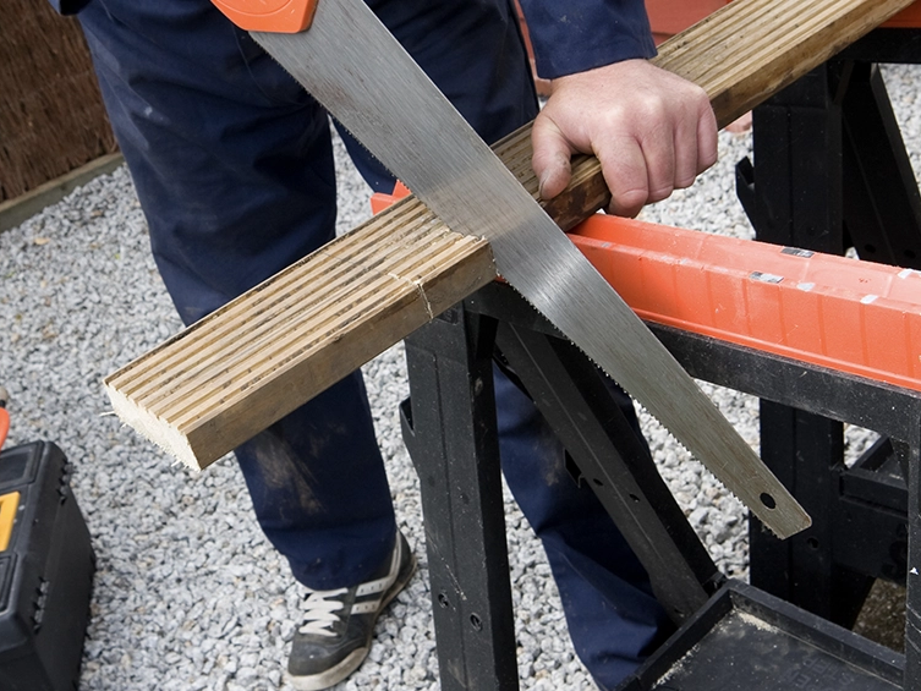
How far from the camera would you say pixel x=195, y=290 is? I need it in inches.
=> 65.2 in
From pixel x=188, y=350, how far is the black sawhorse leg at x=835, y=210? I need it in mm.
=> 696 mm
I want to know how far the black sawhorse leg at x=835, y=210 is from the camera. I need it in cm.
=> 151.7 cm
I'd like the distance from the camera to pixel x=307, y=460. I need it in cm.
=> 176.0 cm
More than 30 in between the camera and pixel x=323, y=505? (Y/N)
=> Y
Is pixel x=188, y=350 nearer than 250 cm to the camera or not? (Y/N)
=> Y
